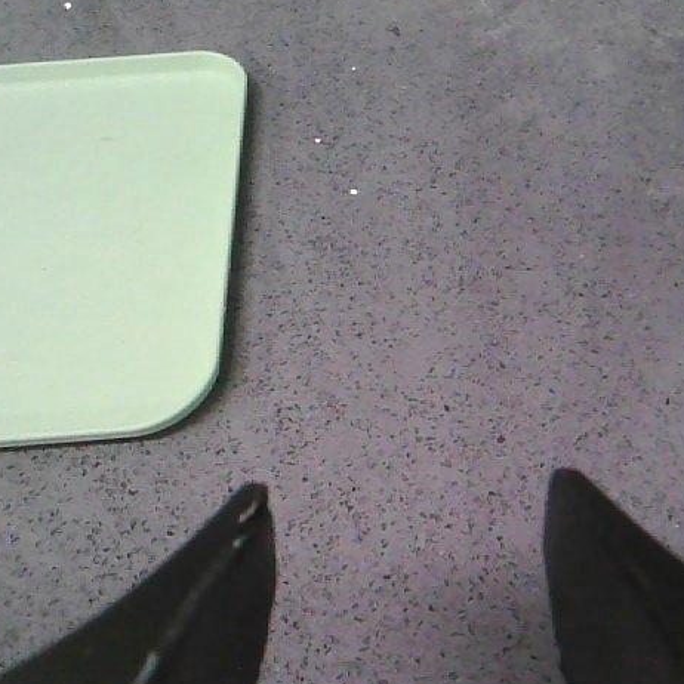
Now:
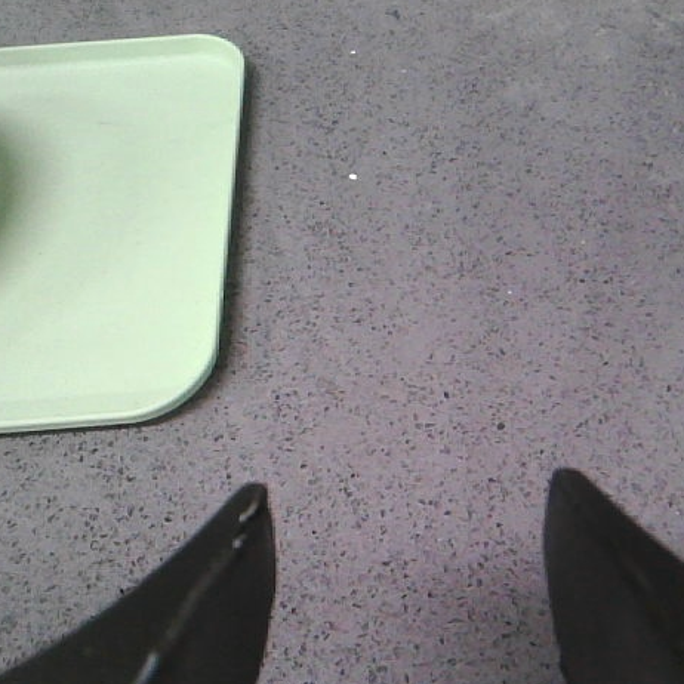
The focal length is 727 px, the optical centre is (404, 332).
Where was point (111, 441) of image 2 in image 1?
[114, 455]
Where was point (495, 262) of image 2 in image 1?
[494, 276]
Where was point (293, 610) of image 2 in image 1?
[295, 624]
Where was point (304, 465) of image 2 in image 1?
[305, 479]
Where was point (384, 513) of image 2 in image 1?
[385, 526]
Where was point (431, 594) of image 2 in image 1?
[432, 608]
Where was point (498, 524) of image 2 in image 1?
[498, 538]
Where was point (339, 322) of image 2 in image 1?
[340, 335]
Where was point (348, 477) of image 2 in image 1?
[349, 490]
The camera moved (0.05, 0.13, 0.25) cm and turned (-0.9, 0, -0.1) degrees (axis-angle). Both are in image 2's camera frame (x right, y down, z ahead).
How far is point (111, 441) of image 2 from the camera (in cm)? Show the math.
Same point in image 1: (114, 455)
Lens distortion: small
With the camera's turn undone = (114, 455) rotated by (0.9, 0, 0.1) degrees = (115, 443)
Shift in x = 115 - 111 = 4 px, too small to triangulate
Depth ≈ 30.8 cm
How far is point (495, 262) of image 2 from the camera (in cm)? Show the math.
Same point in image 1: (494, 276)
Lens distortion: small
With the camera's turn undone = (494, 276) rotated by (0.9, 0, 0.1) degrees = (494, 265)
Shift in y = 265 - 262 = 3 px, too small to triangulate
Depth ≈ 35.6 cm
